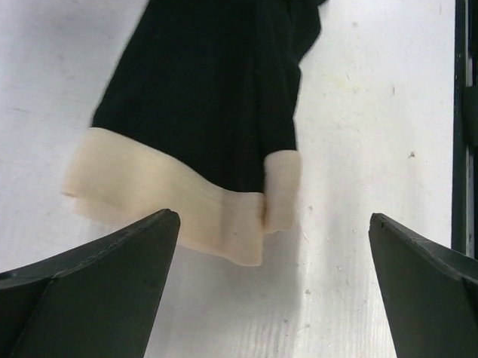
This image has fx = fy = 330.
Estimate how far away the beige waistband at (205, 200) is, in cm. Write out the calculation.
Actual size ≈ 11.6 cm
Endpoints: (63, 184), (296, 211)
Size in the image = √((296 − 63)² + (211 − 184)²) = 235 px
Distance from the camera = focal length × actual size ÷ size in the image = 330 × 11.6 ÷ 235 = 16.3 cm
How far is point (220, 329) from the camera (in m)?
0.179
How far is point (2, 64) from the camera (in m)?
0.169
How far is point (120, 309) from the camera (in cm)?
9.9
